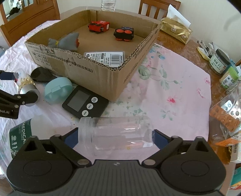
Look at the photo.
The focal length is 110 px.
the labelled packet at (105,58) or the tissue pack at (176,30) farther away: the tissue pack
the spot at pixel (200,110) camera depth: 20 cm
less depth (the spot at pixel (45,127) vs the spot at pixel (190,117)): the spot at pixel (45,127)
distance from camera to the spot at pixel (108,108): 19 cm
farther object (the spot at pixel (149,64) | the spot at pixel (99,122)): the spot at pixel (149,64)
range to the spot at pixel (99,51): 21 cm
